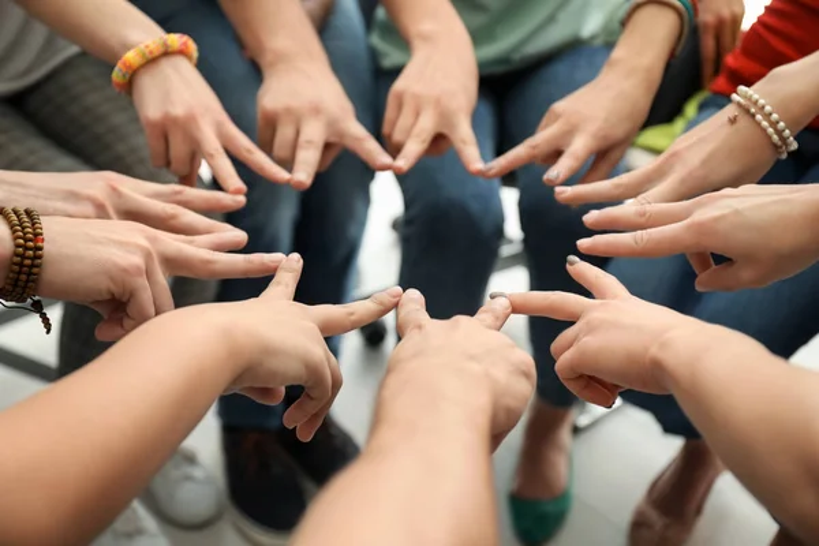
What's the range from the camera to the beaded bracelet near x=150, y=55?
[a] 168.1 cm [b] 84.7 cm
b
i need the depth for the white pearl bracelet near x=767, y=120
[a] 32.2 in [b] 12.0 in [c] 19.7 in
a
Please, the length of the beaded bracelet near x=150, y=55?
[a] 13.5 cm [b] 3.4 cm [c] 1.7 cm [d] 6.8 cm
d
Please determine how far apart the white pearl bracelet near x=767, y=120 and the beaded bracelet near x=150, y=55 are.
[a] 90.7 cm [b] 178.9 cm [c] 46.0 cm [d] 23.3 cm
c
